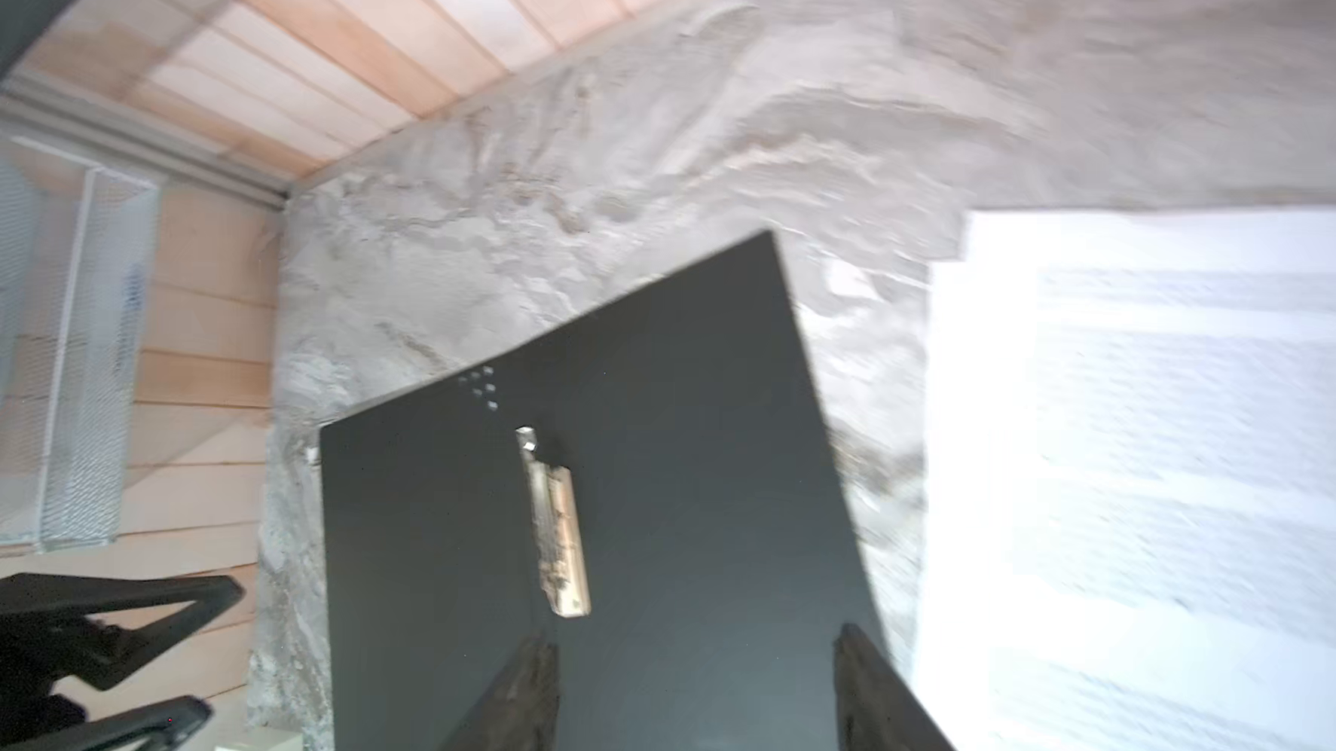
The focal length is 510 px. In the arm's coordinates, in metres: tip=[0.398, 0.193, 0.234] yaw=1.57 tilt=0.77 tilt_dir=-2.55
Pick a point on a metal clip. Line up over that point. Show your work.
Metal clip: pixel (550, 480)
Going straight down, the gripper lands at: (871, 515)
Gap right in the image ≈ -0.233 m
Gap up in the image ≈ 0.012 m
Image right, in the arm's axes = (cos(yaw), sin(yaw)) = (cos(1.57), sin(1.57)) = (0.001, 1.000)
Image up, in the arm's axes = (-sin(yaw), cos(yaw)) = (-1.000, 0.001)
Move = gap right · image right + gap up · image up = -0.233 · (0.001, 1.000) + 0.012 · (-1.000, 0.001) = (-0.012, -0.233) m
New position = tip + move = (0.398, 0.193) + (-0.012, -0.233) = (0.386, -0.040) m
Length of the move = √((-0.012)² + (-0.233)²) = 0.233 m
Lined up to begin with (within 0.02 m)? 0.233 ≥ 0.02, so no
